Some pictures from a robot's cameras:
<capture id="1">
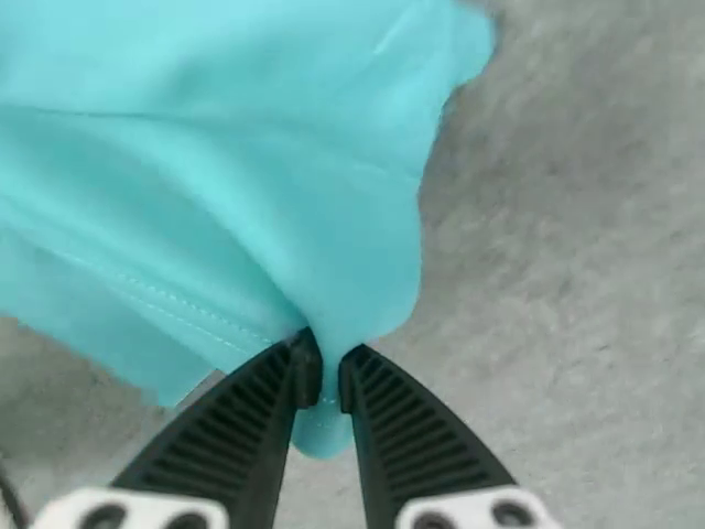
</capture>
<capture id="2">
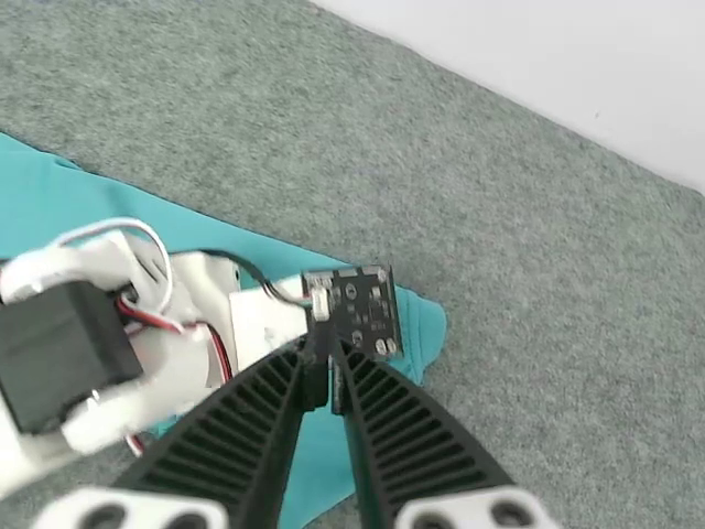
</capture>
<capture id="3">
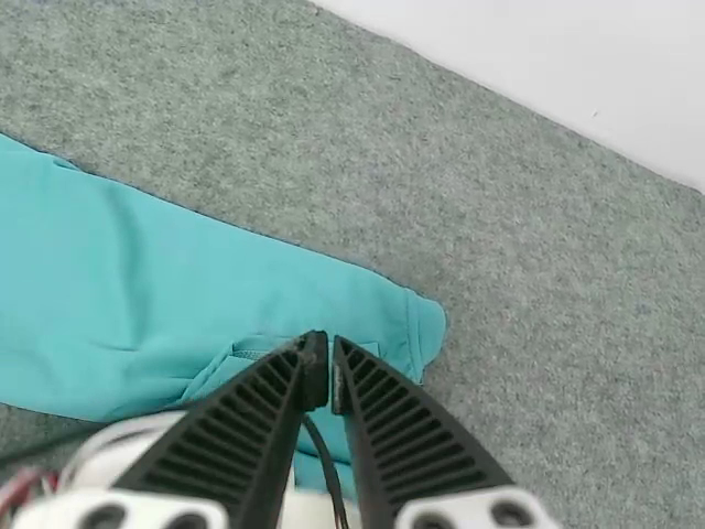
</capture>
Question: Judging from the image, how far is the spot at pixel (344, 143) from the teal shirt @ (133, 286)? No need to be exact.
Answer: ~0.19 meters

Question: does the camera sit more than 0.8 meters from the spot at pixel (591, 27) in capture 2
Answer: nope

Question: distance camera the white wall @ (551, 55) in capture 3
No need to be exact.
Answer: ~0.44 meters

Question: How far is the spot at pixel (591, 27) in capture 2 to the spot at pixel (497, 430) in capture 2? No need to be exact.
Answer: ~0.33 meters

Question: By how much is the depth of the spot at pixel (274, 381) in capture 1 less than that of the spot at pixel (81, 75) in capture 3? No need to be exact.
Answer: 0.23 meters

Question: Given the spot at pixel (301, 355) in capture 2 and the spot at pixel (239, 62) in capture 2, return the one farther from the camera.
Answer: the spot at pixel (239, 62) in capture 2

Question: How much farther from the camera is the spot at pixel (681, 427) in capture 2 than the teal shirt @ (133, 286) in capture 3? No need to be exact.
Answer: 0.13 meters

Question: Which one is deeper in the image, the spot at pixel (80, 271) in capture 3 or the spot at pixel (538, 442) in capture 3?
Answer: the spot at pixel (538, 442) in capture 3

